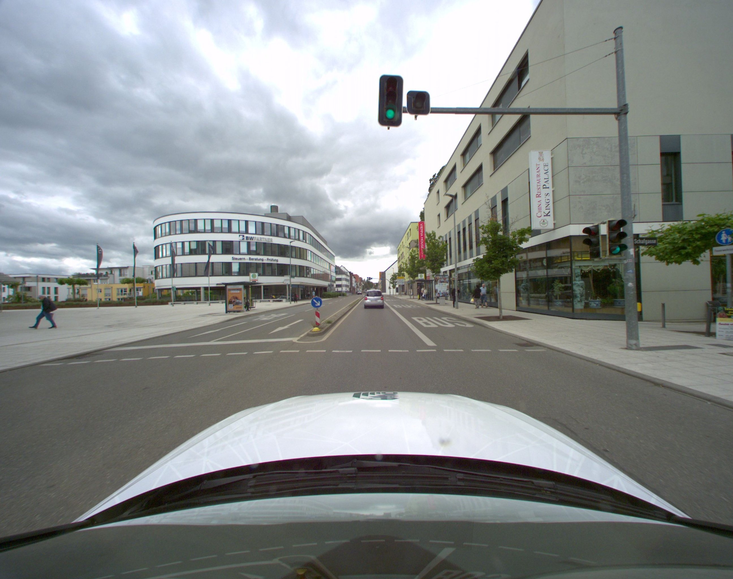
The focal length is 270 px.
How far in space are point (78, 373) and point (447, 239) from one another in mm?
30216

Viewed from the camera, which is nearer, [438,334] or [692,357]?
[692,357]

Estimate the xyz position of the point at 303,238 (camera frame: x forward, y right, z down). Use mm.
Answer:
(57607, -14212, -10303)

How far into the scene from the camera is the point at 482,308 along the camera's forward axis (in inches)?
744

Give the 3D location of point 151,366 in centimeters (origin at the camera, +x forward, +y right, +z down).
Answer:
(613, -493, 173)

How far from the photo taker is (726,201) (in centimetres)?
1185

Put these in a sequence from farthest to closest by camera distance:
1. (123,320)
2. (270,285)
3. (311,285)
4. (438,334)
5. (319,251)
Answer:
(319,251) > (311,285) > (270,285) > (123,320) > (438,334)

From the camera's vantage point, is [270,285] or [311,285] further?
[311,285]

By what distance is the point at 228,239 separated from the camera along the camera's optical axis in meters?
46.9

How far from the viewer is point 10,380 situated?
5.66m

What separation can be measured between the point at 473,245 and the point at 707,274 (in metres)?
13.1

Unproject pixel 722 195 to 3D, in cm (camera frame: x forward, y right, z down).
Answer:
(1187, 1517, -393)

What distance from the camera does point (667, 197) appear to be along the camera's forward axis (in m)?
12.1

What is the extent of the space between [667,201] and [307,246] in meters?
54.6

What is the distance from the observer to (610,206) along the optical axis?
11.8 m

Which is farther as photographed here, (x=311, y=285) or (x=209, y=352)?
(x=311, y=285)

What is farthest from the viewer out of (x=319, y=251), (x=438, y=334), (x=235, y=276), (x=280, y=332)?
(x=319, y=251)

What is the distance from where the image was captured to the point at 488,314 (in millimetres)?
14558

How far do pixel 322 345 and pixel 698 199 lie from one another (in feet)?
55.5

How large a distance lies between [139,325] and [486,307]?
2232cm

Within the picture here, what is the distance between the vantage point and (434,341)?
8130 mm

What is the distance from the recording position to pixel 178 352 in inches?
302

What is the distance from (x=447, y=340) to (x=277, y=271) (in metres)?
47.8
